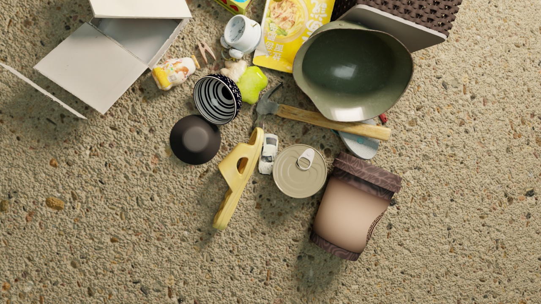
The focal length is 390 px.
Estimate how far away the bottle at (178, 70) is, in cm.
91.2
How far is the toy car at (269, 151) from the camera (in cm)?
97.1
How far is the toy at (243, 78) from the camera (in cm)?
94.9
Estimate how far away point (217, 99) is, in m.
0.886
